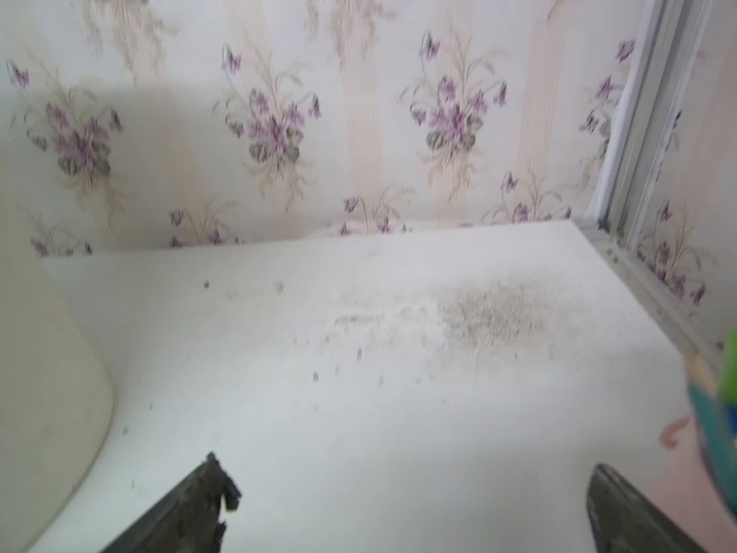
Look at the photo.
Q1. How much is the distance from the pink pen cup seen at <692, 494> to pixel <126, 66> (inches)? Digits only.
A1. 22.8

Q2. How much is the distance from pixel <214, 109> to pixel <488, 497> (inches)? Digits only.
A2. 18.4

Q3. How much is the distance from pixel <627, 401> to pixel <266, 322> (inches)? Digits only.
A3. 12.2

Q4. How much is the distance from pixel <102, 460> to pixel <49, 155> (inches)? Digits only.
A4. 16.0

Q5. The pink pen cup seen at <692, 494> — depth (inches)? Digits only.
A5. 4.4

